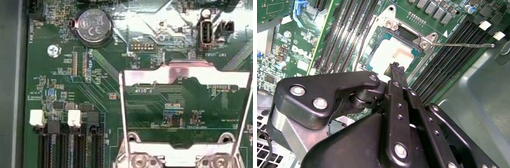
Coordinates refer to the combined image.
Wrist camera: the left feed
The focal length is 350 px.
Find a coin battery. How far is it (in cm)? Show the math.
Location: (94, 24)
Edges: (81, 13), (107, 42)
Size in the image = √((107 - 81)² + (42 - 13)²) = 39 px
Actual size ≈ 2.3 cm
Distance = focal length · actual size / size in the image = 350 · 2.3 / 39 = 20.6 cm
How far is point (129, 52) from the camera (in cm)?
20.8
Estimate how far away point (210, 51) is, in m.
0.209
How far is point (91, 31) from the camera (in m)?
0.202
